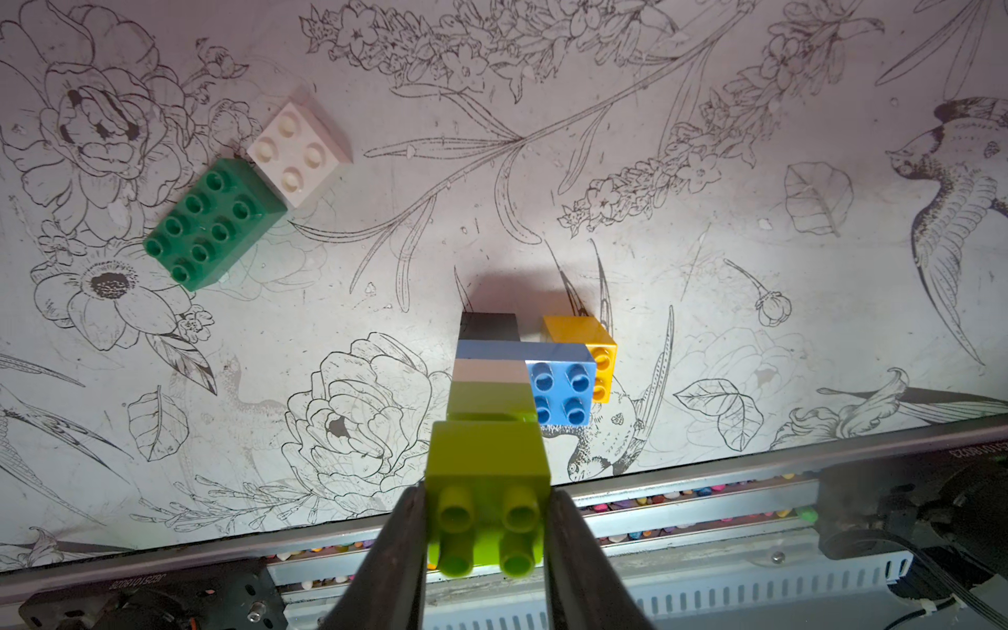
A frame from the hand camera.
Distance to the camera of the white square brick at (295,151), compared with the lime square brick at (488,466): farther.
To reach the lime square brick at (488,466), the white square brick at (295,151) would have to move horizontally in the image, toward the right.
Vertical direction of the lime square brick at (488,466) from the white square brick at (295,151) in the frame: down
